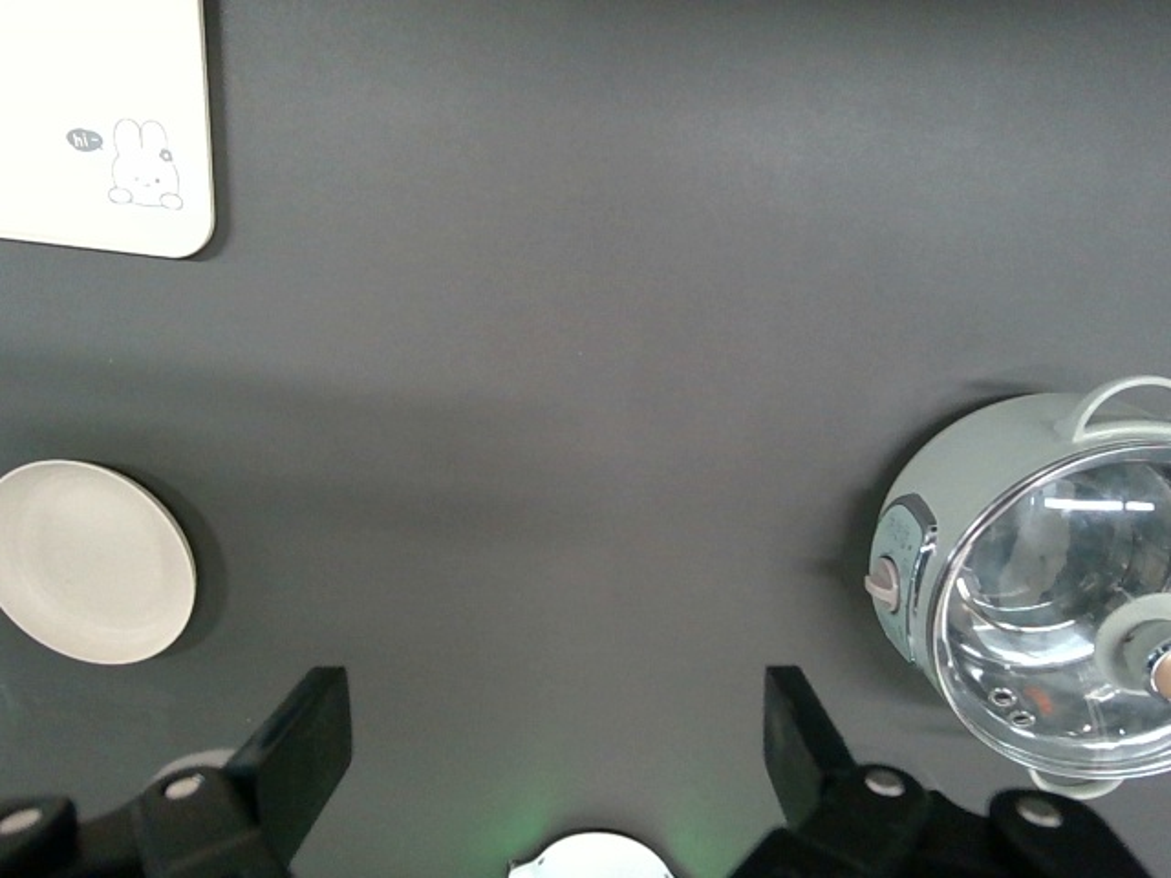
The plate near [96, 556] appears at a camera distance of 64.1 centimetres.
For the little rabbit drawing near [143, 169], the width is 4.9 centimetres.
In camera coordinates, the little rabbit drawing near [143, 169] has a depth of 53.8 centimetres.
